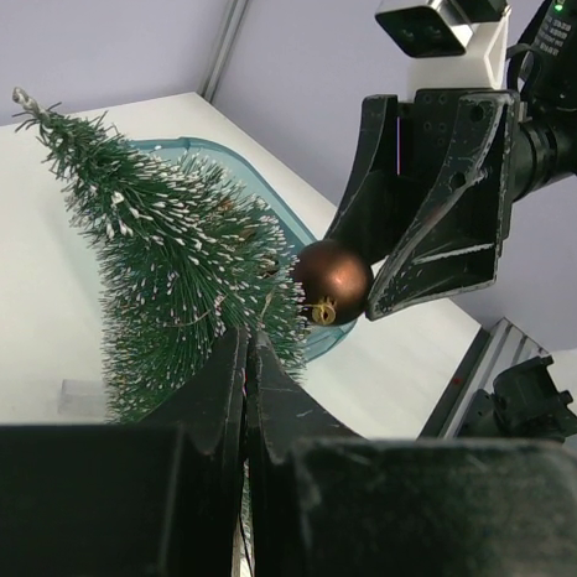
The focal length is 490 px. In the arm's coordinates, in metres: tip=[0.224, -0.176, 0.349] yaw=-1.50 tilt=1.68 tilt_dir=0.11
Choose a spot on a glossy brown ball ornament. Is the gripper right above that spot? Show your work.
Glossy brown ball ornament: pixel (332, 274)
Spot straight below the gripper: below the picture
Gap right in the picture: about 0.055 m
Gap up in the picture: about 0.081 m
Picture right, in the arm's axes = (cos(yaw), sin(yaw)) = (cos(-1.50), sin(-1.50)) = (0.071, -0.997)
Picture up, in the arm's axes = (-sin(yaw), cos(yaw)) = (0.997, 0.071)
Move = gap right * picture right + gap up * picture up = 0.055 * (0.071, -0.997) + 0.081 * (0.997, 0.071) = (0.085, -0.049) m
New position = tip + move = (0.224, -0.176) + (0.085, -0.049) = (0.309, -0.225) m
Distance to move = sqrt(0.085^2 + (-0.049)^2) = 0.098 m
Lined up (within 0.02 m)? 0.098 >= 0.02, so no
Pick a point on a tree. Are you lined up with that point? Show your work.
Tree: pixel (195, 258)
Spot straight below the gripper: below the picture
Gap right in the picture: about -0.021 m
Gap up in the picture: about 0.015 m
Picture right, in the arm's axes = (cos(yaw), sin(yaw)) = (cos(-1.50), sin(-1.50)) = (0.071, -0.997)
Picture up, in the arm's axes = (-sin(yaw), cos(yaw)) = (0.997, 0.071)
Move = gap right * picture right + gap up * picture up = -0.021 * (0.071, -0.997) + 0.015 * (0.997, 0.071) = (0.013, 0.022) m
New position = tip + move = (0.224, -0.176) + (0.013, 0.022) = (0.237, -0.154) m
Distance to move = sqrt(0.013^2 + 0.022^2) = 0.026 m
Lined up (within 0.02 m)? 0.026 >= 0.02, so no
